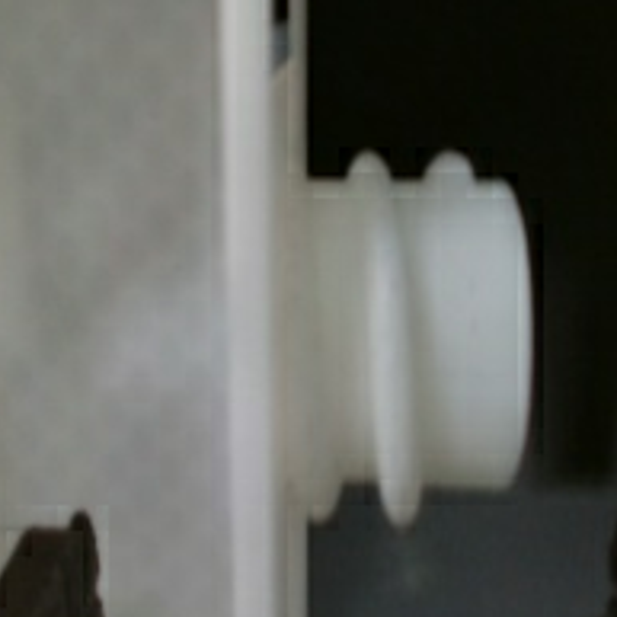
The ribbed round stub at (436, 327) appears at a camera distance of 5.4 cm.
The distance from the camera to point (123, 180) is 8.8 cm.
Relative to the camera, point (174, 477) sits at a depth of 9.8 cm.
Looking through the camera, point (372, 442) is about 5.6 cm away.
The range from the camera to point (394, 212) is 5.6 cm.
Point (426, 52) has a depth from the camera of 8.2 cm.
